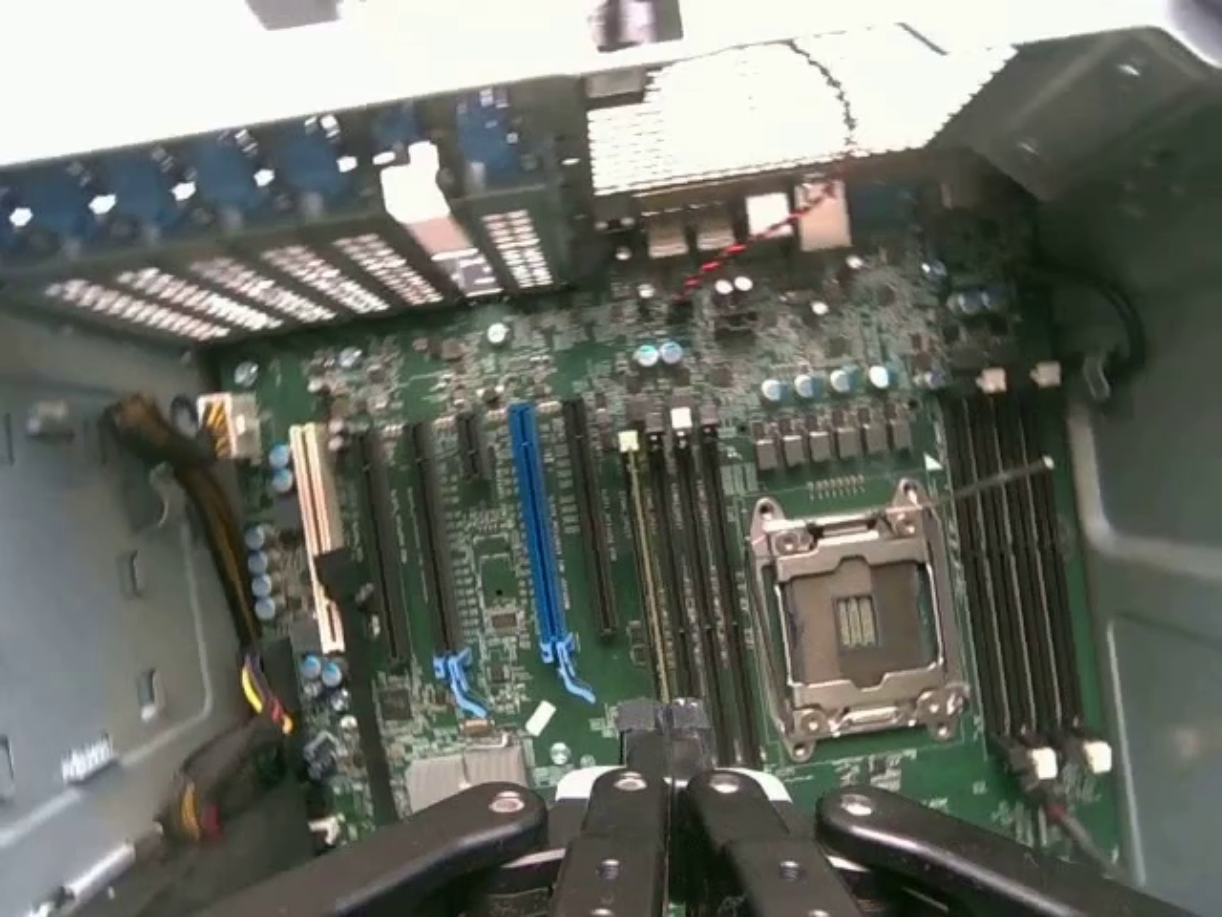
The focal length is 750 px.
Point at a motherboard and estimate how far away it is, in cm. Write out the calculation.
Position in the image: (766, 491)
Edges: (259, 616), (1071, 507)
Size in the image = √((1071 - 259)² + (616 - 507)²) = 819 px
True size ≈ 31.9 cm
Distance = focal length × true size / size in the image = 750 × 31.9 / 819 = 29.2 cm
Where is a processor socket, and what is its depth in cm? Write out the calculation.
Position in the image: (854, 610)
Edges: (840, 516), (872, 730)
Size in the image = √((872 - 840)² + (730 - 516)²) = 216 px
True size ≈ 8.3 cm
Distance = focal length × true size / size in the image = 750 × 8.3 / 216 = 28.8 cm
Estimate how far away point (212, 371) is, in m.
0.296
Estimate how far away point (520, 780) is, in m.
0.288
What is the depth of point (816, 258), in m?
0.292
